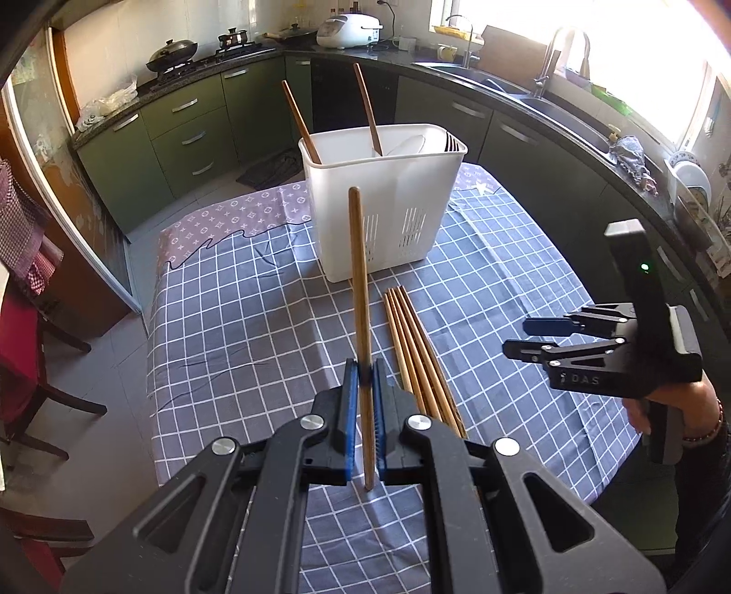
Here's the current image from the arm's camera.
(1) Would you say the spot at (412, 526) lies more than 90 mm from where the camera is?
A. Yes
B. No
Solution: A. Yes
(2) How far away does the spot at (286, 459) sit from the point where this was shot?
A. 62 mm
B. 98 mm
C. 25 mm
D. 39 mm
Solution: A. 62 mm
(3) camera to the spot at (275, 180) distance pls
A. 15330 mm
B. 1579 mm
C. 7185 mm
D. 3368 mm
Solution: B. 1579 mm
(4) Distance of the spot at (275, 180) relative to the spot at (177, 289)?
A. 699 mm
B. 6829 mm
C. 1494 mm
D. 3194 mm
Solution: C. 1494 mm
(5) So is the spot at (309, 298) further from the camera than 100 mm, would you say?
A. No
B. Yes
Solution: B. Yes
